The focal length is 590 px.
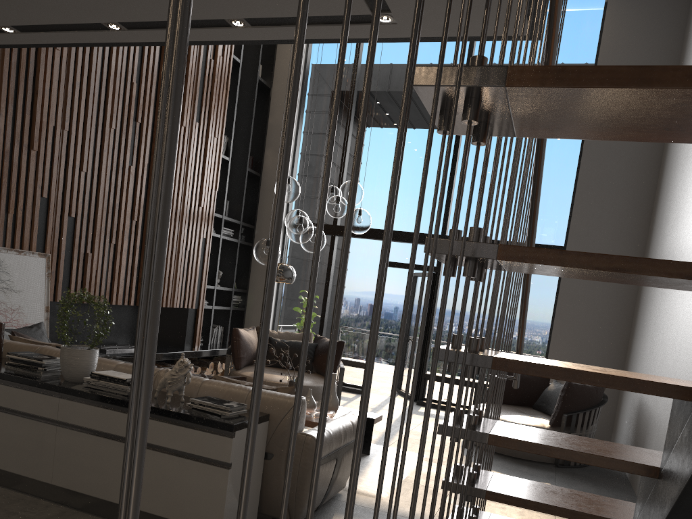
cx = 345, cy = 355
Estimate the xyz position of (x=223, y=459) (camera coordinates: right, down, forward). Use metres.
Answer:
(-0.63, 0.54, 3.06)

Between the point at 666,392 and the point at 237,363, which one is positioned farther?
the point at 237,363

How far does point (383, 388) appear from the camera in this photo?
10004mm

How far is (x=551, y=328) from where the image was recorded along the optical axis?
26.9 feet

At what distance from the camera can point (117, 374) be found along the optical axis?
3.49m

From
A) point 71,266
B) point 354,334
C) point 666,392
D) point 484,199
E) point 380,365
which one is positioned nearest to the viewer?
point 666,392

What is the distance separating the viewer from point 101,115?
591cm

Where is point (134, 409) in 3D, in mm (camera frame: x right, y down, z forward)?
(-124, 31, 346)

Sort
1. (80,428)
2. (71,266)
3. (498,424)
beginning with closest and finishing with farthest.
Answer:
(498,424)
(80,428)
(71,266)

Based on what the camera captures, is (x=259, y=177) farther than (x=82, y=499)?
Yes

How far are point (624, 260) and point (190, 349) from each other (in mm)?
7420

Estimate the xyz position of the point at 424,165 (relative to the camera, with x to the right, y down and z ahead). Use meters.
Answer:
(0.09, -0.23, 0.71)

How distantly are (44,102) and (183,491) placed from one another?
4.08 metres

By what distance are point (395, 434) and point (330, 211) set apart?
2712mm

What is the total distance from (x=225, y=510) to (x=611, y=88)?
2.74m

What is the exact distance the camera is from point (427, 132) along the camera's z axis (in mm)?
8762

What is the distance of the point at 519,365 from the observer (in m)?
1.32

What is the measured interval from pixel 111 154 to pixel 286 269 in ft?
7.02

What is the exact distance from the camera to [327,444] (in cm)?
352

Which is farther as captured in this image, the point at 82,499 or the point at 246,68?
the point at 246,68

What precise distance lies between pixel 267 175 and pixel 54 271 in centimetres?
450

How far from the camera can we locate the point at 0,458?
11.8 ft

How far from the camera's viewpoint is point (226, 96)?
7872 millimetres
